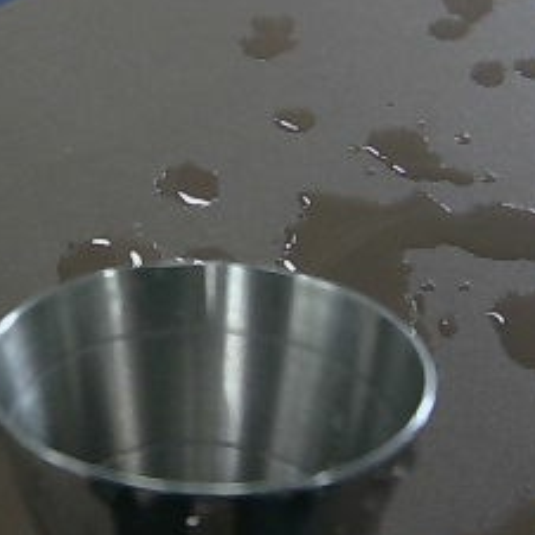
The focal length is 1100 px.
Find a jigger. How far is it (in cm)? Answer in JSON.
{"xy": [211, 422], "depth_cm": 18.1}
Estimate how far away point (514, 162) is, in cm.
29.9
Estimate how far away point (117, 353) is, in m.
0.182
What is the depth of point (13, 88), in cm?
33.2
